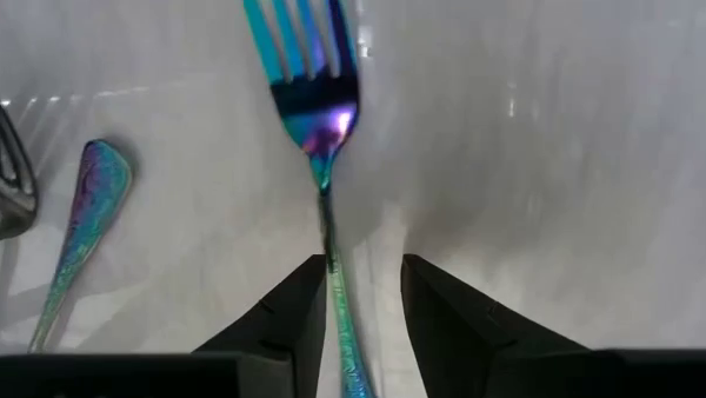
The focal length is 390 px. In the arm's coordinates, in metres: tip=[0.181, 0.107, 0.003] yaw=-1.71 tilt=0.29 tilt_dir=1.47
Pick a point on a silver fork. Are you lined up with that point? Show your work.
Silver fork: pixel (1, 181)
Spot straight below the gripper: (381, 254)
Gap right in the picture ≈ -0.127 m
Gap up in the picture ≈ 0.019 m
Picture right, in the arm's axes = (cos(yaw), sin(yaw)) = (cos(-1.71), sin(-1.71)) = (-0.139, -0.990)
Picture up, in the arm's axes = (-sin(yaw), cos(yaw)) = (0.990, -0.139)
Move = gap right · picture right + gap up · picture up = -0.127 · (-0.139, -0.990) + 0.019 · (0.990, -0.139) = (0.036, 0.123) m
Target = tip + move = (0.181, 0.107) + (0.036, 0.123) = (0.217, 0.230) m
Distance to move = √(0.036² + 0.123²) = 0.128 m
Lined up (within 0.02 m)? 0.128 ≥ 0.02, so no
